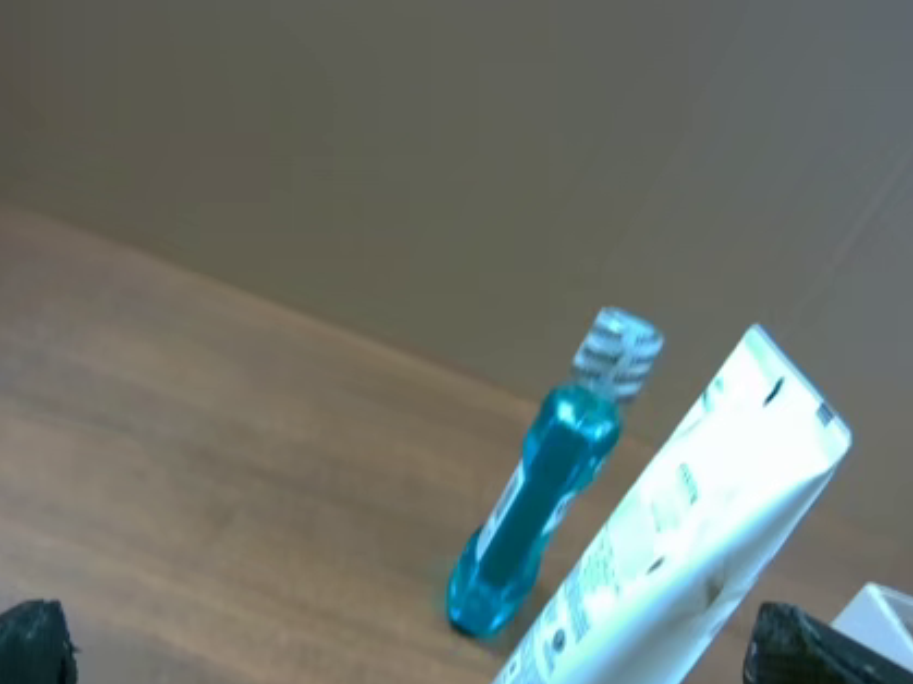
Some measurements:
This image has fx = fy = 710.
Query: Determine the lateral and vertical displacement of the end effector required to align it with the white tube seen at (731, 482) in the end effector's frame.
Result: It's 84 millimeters right and 31 millimeters down.
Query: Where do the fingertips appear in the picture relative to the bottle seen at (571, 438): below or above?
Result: The fingertips appear below the bottle seen at (571, 438) in the picture.
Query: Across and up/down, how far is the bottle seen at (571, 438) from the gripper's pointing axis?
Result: Move the gripper 71 millimeters right and 85 millimeters down.
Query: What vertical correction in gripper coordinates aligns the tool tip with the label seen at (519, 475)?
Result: In the gripper's frame, the vertical correction needed to align with the label seen at (519, 475) is 112 millimeters down.
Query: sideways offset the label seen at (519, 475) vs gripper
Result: For the label seen at (519, 475): 52 millimeters right.
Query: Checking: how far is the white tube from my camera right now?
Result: Approximately 184 millimeters.
